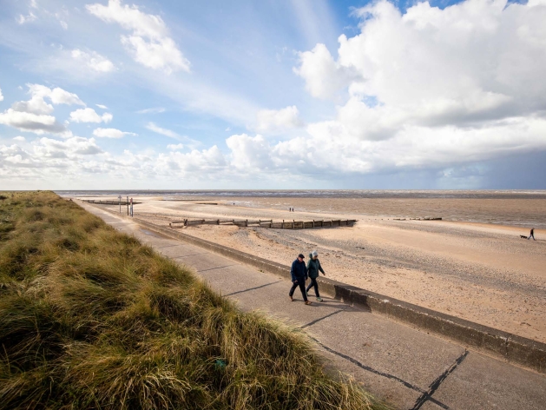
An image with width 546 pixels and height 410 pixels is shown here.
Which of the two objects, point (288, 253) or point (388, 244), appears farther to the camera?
point (388, 244)

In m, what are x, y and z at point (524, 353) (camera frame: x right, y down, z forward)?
(3.44, 2.03, 3.86)

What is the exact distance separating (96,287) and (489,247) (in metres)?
21.5

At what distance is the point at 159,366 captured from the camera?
113 inches

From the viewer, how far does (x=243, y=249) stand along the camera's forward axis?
13200 mm

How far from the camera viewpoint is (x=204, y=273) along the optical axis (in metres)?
7.91

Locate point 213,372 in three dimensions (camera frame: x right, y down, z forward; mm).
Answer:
(-658, 1843, 3122)

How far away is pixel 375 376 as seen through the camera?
3567 mm

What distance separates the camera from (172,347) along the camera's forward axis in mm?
3238

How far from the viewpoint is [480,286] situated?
9.88 metres

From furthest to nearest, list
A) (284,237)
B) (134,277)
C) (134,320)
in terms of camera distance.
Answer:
1. (284,237)
2. (134,277)
3. (134,320)

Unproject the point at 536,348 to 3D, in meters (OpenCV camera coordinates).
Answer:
(3.53, 1.93, 3.79)

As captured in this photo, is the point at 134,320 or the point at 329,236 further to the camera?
the point at 329,236

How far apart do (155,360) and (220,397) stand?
0.78 meters

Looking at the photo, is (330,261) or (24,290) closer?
(24,290)

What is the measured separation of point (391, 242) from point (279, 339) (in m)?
17.3

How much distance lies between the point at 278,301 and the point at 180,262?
423cm

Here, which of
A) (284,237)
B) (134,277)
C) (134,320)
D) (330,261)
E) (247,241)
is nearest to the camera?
(134,320)

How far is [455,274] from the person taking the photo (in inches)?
459

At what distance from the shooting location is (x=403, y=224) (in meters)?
29.0

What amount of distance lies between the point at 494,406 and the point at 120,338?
14.3 ft

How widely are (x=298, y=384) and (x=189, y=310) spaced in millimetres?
1984

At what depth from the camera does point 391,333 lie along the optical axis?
15.4ft
